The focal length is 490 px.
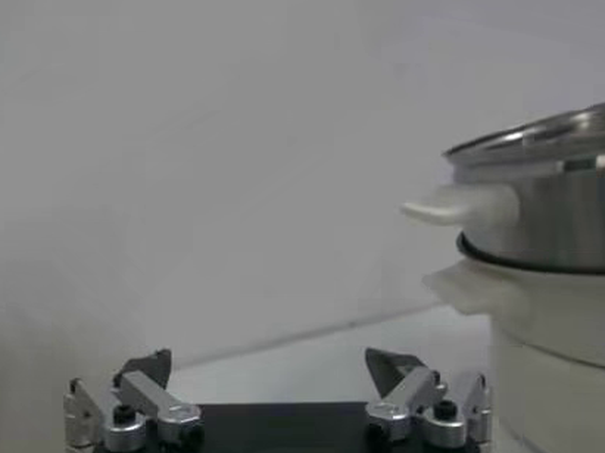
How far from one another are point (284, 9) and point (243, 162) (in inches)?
7.76

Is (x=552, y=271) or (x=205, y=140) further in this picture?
(x=205, y=140)

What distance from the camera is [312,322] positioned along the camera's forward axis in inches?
26.69

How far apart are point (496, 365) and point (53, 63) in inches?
23.86

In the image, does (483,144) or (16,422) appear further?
(16,422)

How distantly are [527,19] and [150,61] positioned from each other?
18.83 inches

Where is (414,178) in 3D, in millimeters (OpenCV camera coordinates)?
(145, -62, 665)

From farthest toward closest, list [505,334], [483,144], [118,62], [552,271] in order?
1. [118,62]
2. [483,144]
3. [505,334]
4. [552,271]

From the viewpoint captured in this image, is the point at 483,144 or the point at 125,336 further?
the point at 125,336

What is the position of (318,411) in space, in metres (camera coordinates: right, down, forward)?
(0.005, 0.064, 0.168)

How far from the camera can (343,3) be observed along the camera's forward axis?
2.044 ft

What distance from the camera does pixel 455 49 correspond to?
64.6cm

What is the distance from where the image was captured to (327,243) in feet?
2.183

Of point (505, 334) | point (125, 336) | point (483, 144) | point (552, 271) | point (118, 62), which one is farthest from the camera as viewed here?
point (125, 336)

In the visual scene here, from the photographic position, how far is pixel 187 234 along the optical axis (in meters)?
0.646

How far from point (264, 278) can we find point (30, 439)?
427 mm

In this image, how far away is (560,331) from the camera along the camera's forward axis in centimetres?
29.1

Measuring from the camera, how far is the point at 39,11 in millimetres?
587

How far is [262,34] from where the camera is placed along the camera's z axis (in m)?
0.620

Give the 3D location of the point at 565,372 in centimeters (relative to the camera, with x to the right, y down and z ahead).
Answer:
(15.1, 8.5, 29.5)

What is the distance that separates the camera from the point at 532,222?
28.3 cm

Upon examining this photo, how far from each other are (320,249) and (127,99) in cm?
32.4

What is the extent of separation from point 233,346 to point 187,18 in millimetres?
440
